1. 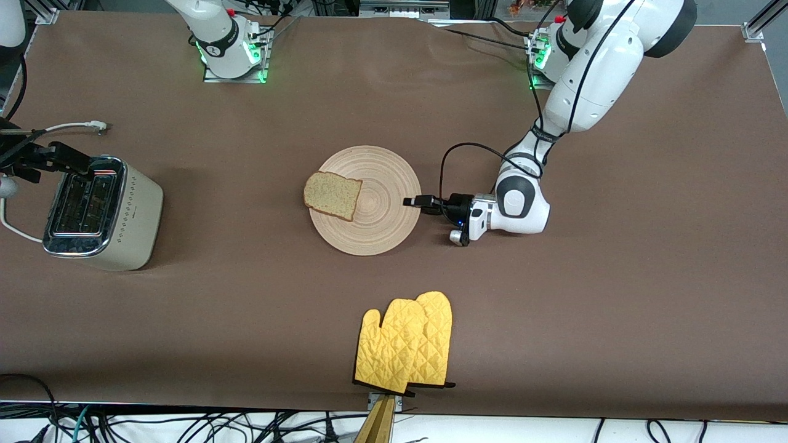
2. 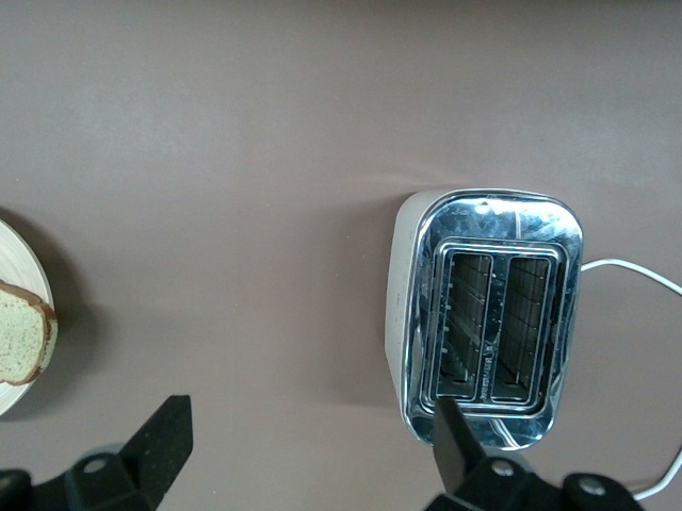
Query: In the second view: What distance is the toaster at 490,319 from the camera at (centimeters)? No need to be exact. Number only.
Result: 37
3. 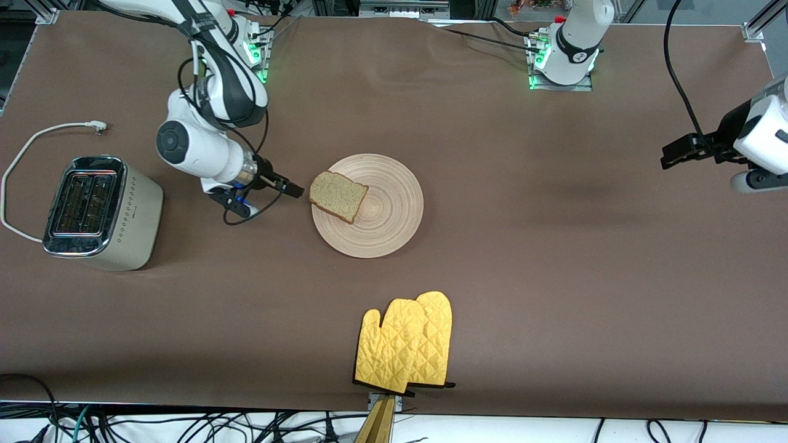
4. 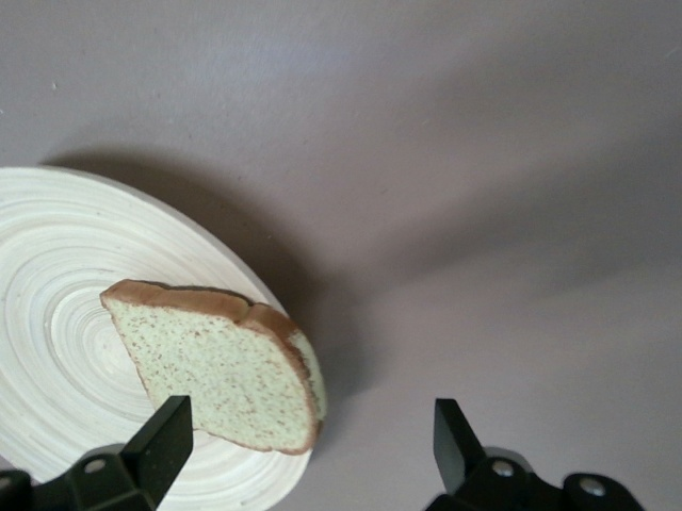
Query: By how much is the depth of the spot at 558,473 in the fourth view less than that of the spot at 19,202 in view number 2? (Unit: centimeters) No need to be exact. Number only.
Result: 24
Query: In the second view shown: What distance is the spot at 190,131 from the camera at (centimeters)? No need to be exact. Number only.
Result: 52
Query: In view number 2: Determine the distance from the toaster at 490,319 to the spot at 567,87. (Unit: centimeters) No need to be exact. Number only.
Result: 33
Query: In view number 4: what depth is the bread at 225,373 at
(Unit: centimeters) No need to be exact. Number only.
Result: 25
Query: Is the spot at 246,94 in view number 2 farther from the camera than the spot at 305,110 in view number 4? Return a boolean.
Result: True
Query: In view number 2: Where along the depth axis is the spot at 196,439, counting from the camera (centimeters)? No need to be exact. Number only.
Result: 58
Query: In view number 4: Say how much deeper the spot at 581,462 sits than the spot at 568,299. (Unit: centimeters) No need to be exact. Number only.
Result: 5
